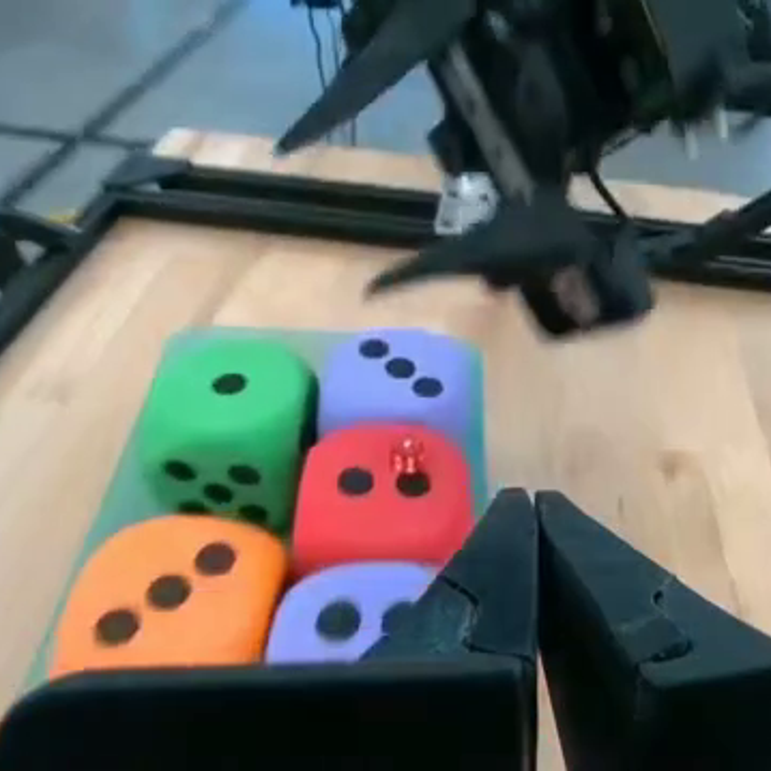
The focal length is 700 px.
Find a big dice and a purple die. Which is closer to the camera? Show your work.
Big dice: pixel (230, 398), depth ≈ 35.6 cm
Purple die: pixel (398, 374), depth ≈ 39.3 cm
Depths: 35.6 < 39.3
Answer: big dice
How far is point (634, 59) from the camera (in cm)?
22.8
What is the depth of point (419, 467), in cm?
33.0
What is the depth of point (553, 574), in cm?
8.5
